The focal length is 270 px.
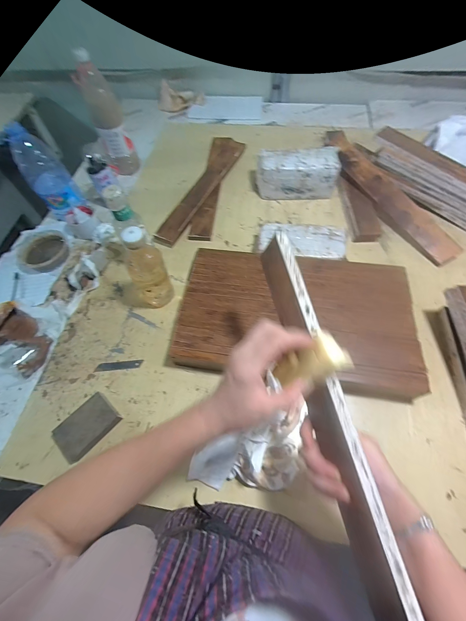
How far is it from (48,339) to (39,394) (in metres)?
0.114

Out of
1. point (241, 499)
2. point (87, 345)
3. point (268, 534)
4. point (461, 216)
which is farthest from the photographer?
point (461, 216)

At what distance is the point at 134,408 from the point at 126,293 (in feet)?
0.888

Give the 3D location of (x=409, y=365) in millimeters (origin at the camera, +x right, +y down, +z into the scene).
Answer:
(312, 97, 469)

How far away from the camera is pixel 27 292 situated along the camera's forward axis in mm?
659

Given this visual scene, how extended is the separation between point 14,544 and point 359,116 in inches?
55.17

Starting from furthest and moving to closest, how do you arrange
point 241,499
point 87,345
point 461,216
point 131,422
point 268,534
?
point 461,216 > point 87,345 > point 131,422 > point 241,499 > point 268,534

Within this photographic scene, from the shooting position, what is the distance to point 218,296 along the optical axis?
0.563 metres

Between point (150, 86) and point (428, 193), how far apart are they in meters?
1.159

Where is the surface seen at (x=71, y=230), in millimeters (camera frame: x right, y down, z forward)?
(-453, -225, 748)

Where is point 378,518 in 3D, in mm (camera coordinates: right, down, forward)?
(139, 198, 254)

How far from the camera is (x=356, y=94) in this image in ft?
3.478

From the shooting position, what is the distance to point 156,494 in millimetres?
447

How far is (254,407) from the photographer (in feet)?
0.882

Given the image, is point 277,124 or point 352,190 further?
point 277,124

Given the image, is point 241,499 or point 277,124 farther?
point 277,124

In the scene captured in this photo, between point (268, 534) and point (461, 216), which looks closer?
point (268, 534)

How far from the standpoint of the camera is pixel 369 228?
67.1cm

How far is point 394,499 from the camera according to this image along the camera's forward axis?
27.3 centimetres

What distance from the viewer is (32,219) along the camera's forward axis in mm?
1535

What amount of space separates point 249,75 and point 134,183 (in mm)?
689

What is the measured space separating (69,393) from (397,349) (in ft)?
2.092

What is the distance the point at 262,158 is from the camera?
0.718 meters
